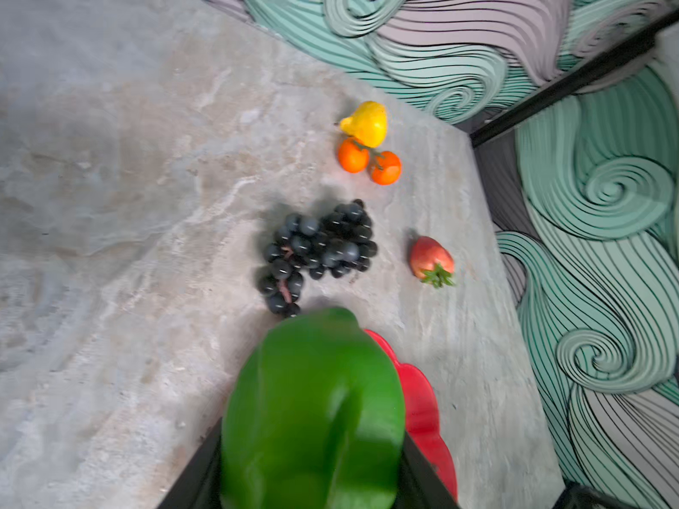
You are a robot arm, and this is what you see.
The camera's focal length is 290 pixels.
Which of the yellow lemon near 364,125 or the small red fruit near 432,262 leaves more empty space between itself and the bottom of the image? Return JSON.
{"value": "the yellow lemon"}

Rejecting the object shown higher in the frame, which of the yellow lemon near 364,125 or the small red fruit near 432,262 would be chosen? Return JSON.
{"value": "the small red fruit"}

